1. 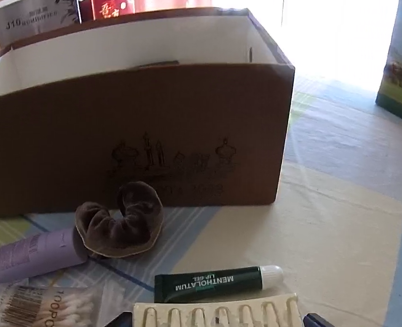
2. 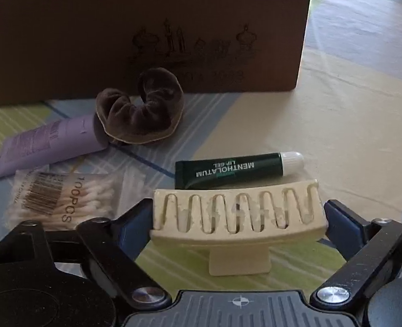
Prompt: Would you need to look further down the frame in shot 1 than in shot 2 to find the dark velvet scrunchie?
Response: yes

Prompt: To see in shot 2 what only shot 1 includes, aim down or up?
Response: up

